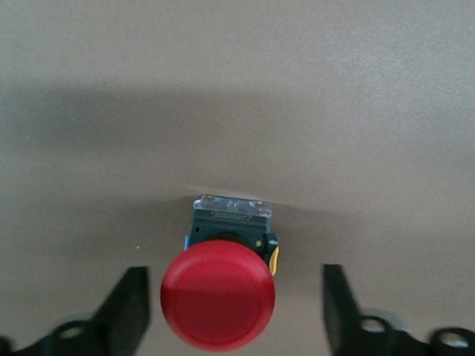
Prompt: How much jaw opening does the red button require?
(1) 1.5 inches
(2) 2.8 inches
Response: (1) 1.5 inches

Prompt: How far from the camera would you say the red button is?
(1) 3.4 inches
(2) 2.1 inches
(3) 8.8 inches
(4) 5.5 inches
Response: (4) 5.5 inches

